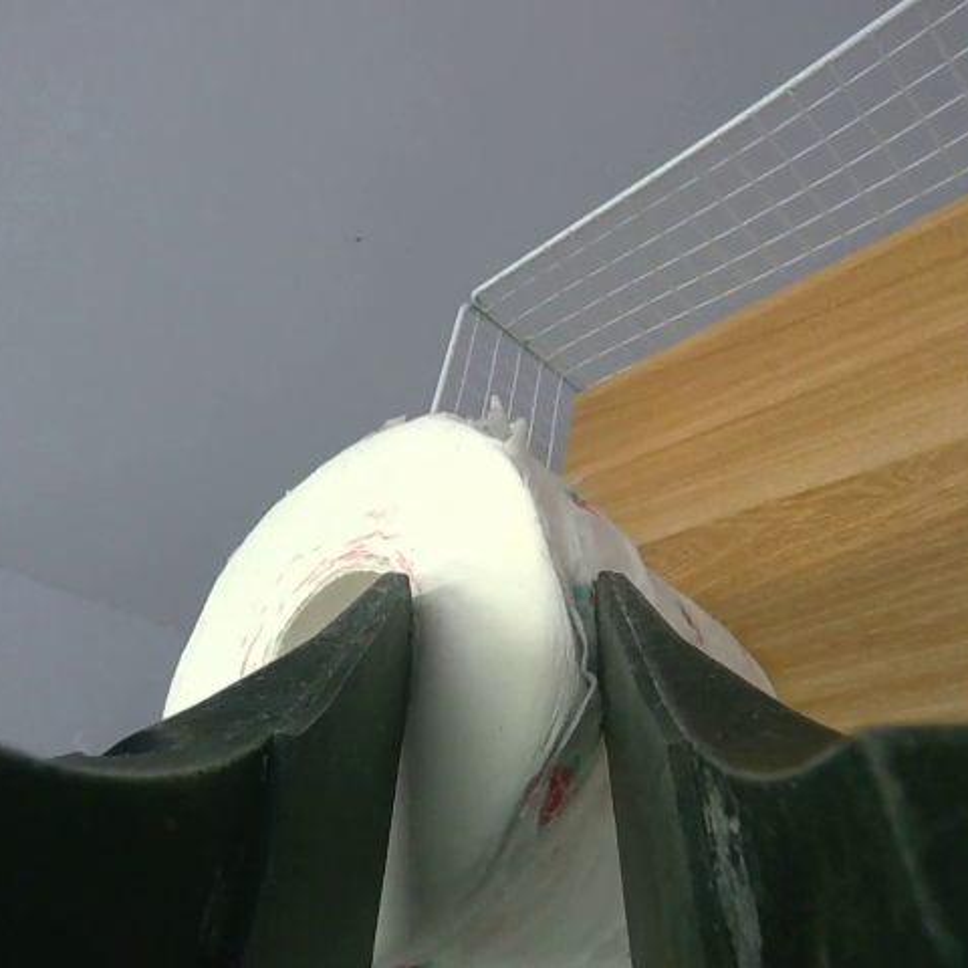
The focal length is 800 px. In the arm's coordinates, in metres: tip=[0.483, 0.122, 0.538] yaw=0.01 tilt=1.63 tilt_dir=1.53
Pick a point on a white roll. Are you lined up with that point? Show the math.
White roll: pixel (501, 856)
Where the gripper would land if lowered vertically: (507, 592)
Gap right in the image ≈ -0.003 m
Gap up in the image ≈ -0.047 m
Image right, in the arm's axes = (cos(yaw), sin(yaw)) = (cos(0.01), sin(0.01)) = (1.000, 0.010)
Image up, in the arm's axes = (-sin(yaw), cos(yaw)) = (-0.010, 1.000)
Move = gap right · image right + gap up · image up = -0.003 · (1.000, 0.010) + (-0.047) · (-0.010, 1.000) = (-0.003, -0.047) m
Goal = tip + move = (0.483, 0.122) + (-0.003, -0.047) = (0.480, 0.075) m
Length of the move = √((-0.003)² + (-0.047)²) = 0.047 m
Lined up (within 0.02 m)? 0.047 ≥ 0.02, so no
